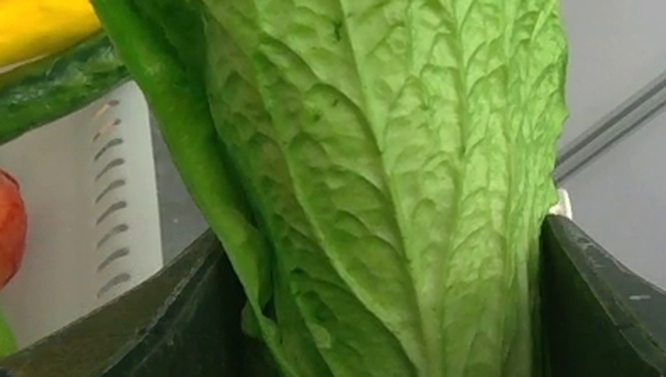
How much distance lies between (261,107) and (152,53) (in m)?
0.020

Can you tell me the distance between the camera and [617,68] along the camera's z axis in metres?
0.856

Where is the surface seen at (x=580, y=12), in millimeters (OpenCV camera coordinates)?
(275, -195, 778)

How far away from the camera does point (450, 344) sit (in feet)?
0.337

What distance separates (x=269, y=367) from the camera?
11.5 centimetres

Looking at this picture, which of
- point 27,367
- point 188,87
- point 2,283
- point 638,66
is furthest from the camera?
point 638,66

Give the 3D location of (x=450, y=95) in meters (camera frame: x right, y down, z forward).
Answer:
(0.016, -0.013, 0.098)

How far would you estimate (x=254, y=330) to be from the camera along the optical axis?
0.376 feet

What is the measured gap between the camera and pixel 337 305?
0.102 meters

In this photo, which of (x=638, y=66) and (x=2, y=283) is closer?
(x=2, y=283)

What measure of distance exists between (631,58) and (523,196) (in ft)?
2.703

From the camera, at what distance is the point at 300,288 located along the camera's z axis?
0.103 meters

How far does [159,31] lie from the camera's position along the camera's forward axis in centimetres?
10.5

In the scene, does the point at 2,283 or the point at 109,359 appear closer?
the point at 109,359

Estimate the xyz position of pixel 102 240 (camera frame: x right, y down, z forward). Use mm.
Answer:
(-94, 21, 313)

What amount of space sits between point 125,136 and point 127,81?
0.102 feet

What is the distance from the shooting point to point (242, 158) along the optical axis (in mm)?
102

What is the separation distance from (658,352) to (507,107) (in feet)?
0.133

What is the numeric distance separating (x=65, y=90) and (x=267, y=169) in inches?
10.04

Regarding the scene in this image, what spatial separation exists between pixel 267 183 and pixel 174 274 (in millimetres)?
25

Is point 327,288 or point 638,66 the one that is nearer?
point 327,288

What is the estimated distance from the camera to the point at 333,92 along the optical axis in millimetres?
94

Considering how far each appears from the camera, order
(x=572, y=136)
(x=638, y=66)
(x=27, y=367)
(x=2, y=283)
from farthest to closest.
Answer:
(x=572, y=136), (x=638, y=66), (x=2, y=283), (x=27, y=367)
